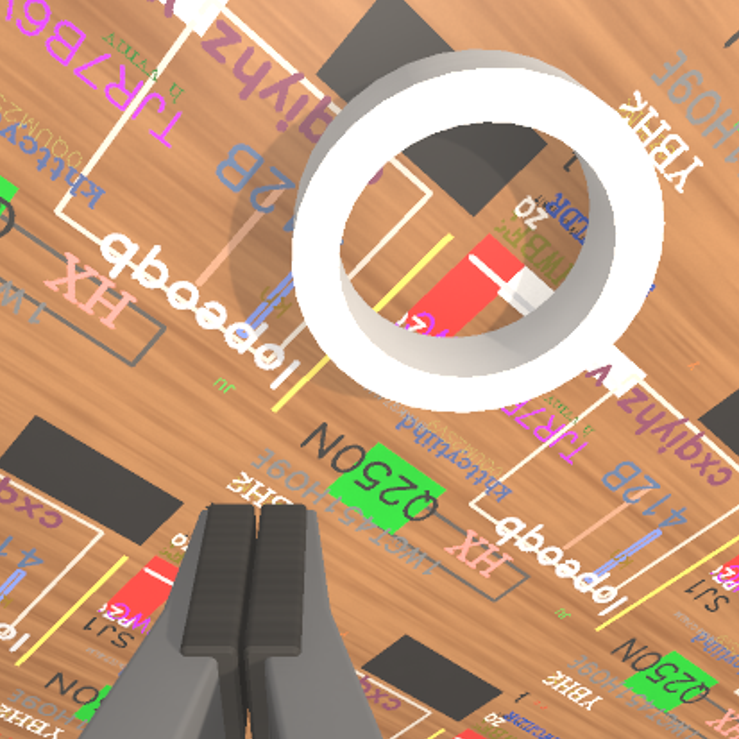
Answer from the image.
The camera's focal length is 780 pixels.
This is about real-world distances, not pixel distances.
Say how far the spot at pixel 340,412 is from the spot at pixel 662,654.
=> 194 mm
Is the spot at pixel 310,188 nearer to the camera than the spot at pixel 383,240, or the other way round?
=> the spot at pixel 310,188
Judge whether the spot at pixel 662,654 lies more than 870 mm away from the camera. (Y/N)
=> N
